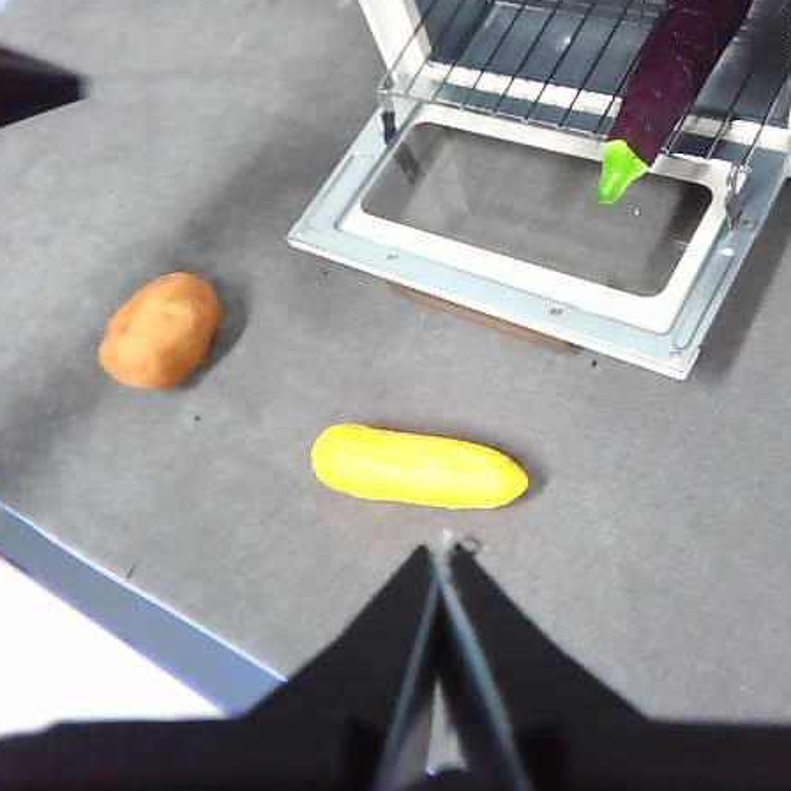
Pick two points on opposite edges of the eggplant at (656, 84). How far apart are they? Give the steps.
Physical size ~ 3.8 cm
Edges: (632, 72), (692, 102)
Apparent size = sqrt((692 - 632)**2 + (102 - 72)**2) = 67 px
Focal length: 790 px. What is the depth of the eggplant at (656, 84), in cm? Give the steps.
Distance = focal length * physical size / apparent size = 790 * 3.8 / 67 = 44.8 cm
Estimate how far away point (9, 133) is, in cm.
76.6
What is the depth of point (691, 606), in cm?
42.7
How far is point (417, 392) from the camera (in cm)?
52.8
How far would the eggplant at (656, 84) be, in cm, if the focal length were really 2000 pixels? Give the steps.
Distance = focal length * physical size / apparent size = 2000 * 3.8 / 67 = 113.4 cm
